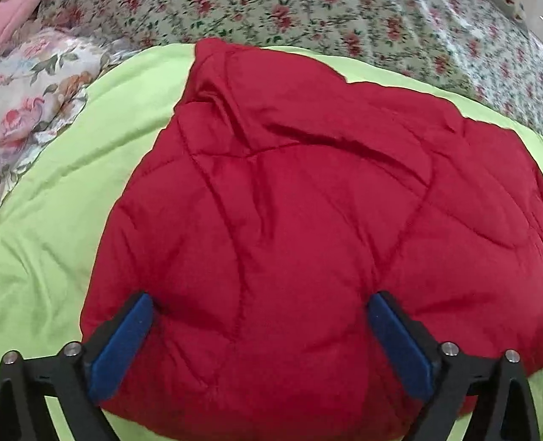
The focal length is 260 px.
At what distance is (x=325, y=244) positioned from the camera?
0.355 ft

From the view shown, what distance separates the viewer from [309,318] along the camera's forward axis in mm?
93

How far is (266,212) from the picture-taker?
11.4 centimetres

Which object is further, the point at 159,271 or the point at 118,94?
the point at 118,94

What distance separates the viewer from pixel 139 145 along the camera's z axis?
0.279 m

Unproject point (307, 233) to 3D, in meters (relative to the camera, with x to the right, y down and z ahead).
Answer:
(0.015, 0.005, 0.110)

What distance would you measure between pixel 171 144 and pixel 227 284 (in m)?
0.079

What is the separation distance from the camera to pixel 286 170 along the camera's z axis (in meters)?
0.133

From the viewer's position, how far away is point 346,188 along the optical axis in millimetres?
129

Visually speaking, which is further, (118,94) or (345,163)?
(118,94)

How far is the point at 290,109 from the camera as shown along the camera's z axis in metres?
0.160

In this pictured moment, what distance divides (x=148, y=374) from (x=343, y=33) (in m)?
0.552

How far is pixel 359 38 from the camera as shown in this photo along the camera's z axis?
394 mm

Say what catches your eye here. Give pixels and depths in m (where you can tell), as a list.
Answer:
- pale pillow [15, 122]
- lime green sheet [19, 279]
- red quilted jacket [294, 216]: 0.114 m

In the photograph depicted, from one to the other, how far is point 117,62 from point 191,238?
469 mm

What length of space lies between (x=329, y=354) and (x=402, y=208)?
0.271ft

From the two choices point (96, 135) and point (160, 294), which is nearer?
point (160, 294)

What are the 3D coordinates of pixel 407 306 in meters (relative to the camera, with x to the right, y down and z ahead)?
(0.061, 0.038, 0.101)
